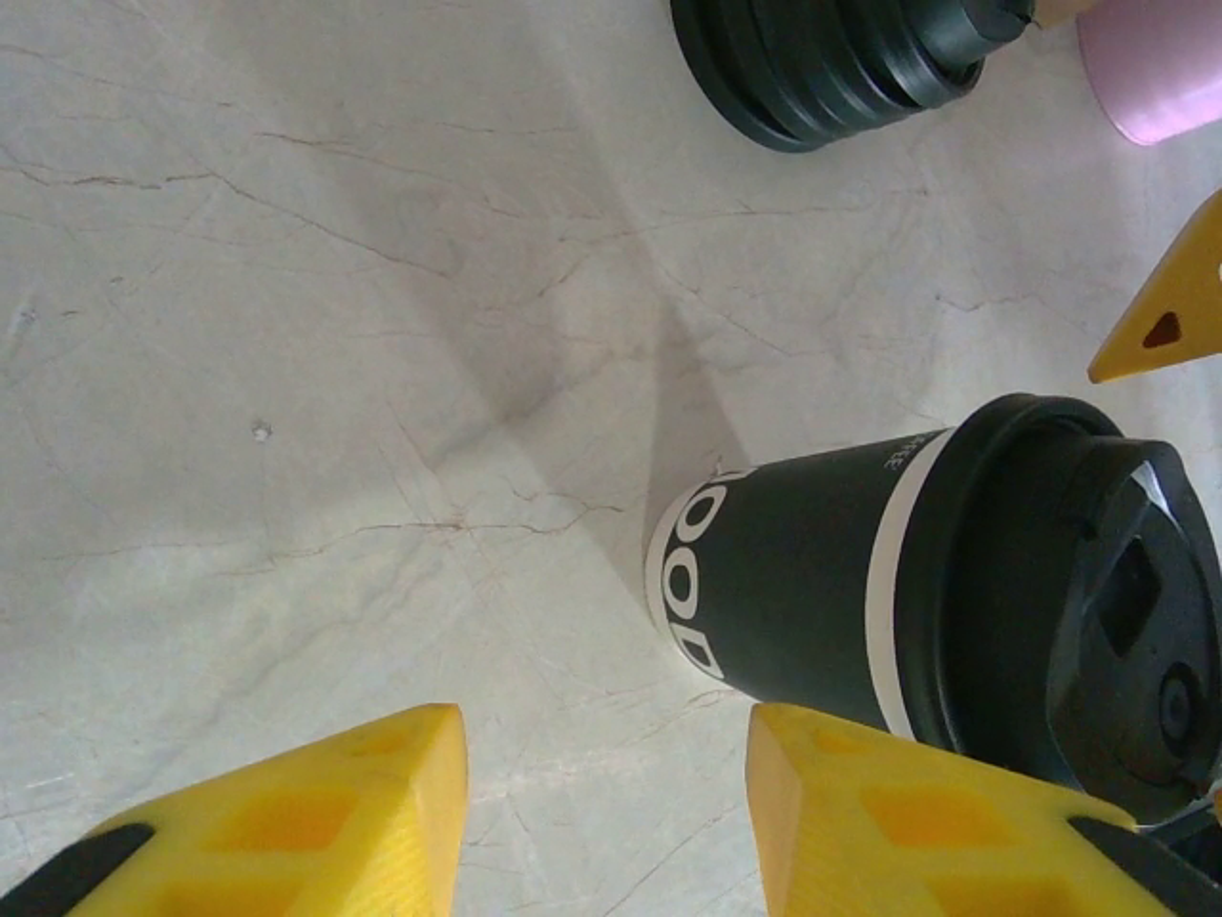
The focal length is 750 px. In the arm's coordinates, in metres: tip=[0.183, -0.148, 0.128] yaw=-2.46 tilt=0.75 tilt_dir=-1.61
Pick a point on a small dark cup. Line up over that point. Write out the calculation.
Small dark cup: pixel (821, 583)
Where the gripper would land: (368, 634)
Gap right in the picture ≈ 0.071 m
Gap up in the picture ≈ 0.015 m
Picture right, in the arm's axes = (cos(yaw), sin(yaw)) = (cos(-2.46), sin(-2.46)) = (-0.777, -0.630)
Picture up, in the arm's axes = (-sin(yaw), cos(yaw)) = (0.630, -0.777)
Move = gap right × picture right + gap up × picture up = 0.071 × (-0.777, -0.630) + 0.015 × (0.630, -0.777) = (-0.046, -0.056) m
Target = tip + move = (0.183, -0.148) + (-0.046, -0.056) = (0.137, -0.204) m
Length of the move = √((-0.046)² + (-0.056)²) = 0.072 m
Lined up before moving (within 0.02 m)? 0.072 ≥ 0.02, so no
